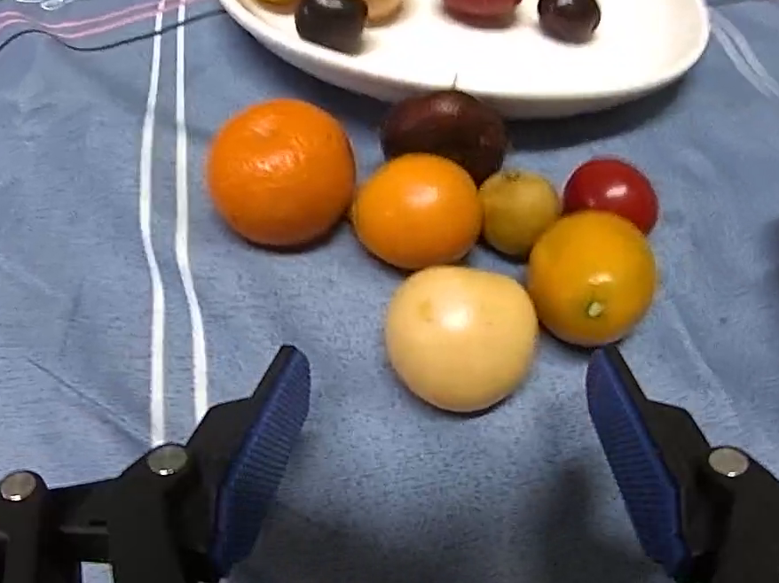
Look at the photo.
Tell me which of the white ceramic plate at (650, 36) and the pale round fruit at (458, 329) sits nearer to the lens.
The pale round fruit is nearer the lens.

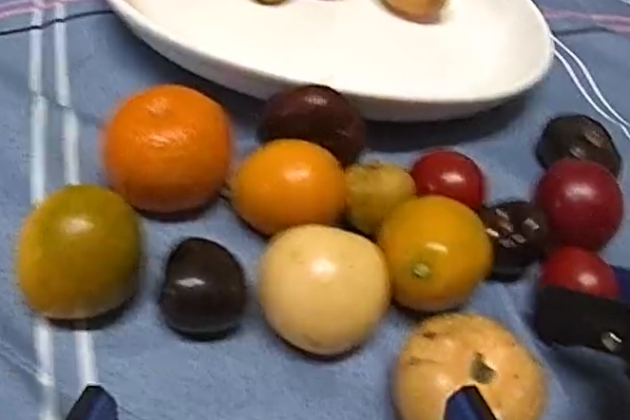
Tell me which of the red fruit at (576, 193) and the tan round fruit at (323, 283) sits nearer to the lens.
The tan round fruit is nearer the lens.

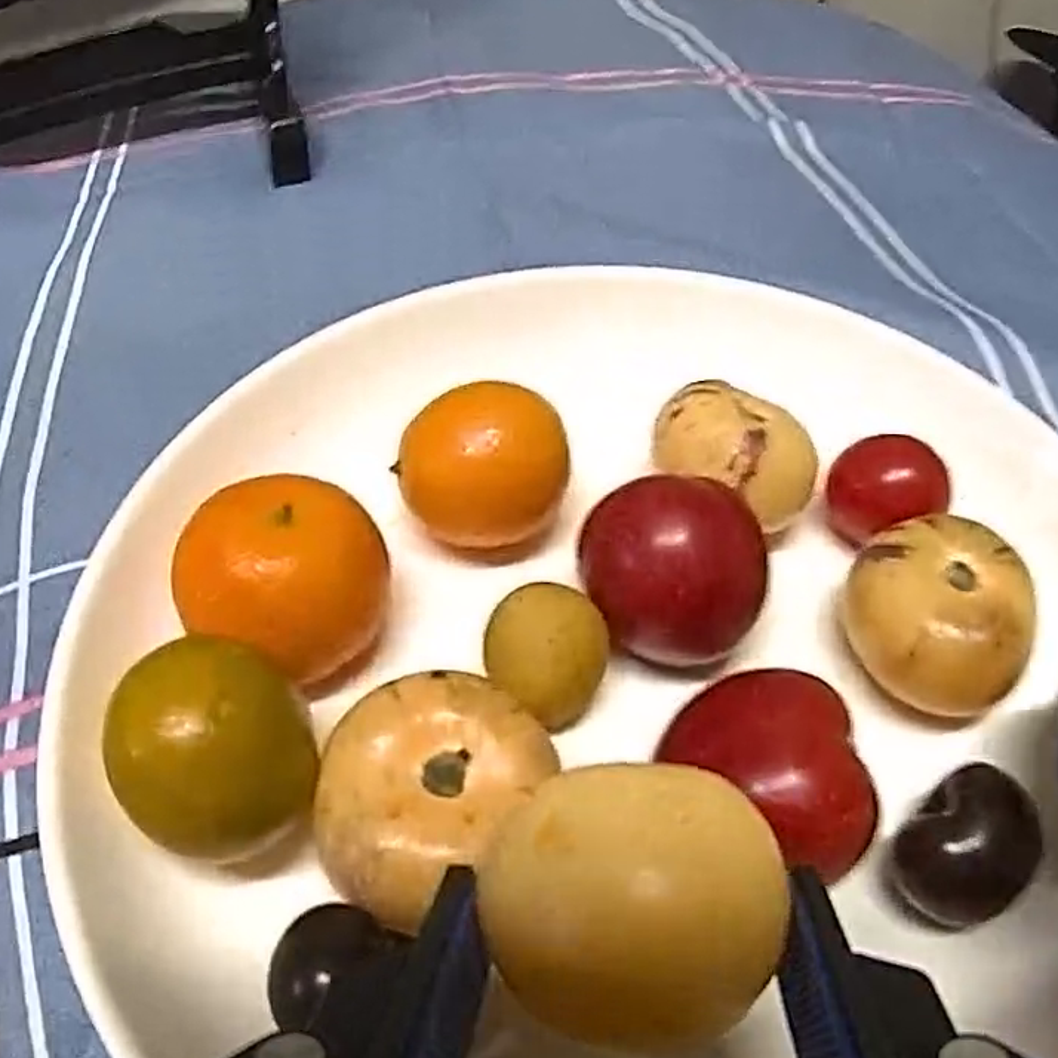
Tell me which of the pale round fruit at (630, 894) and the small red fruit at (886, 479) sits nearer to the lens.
The pale round fruit is nearer the lens.

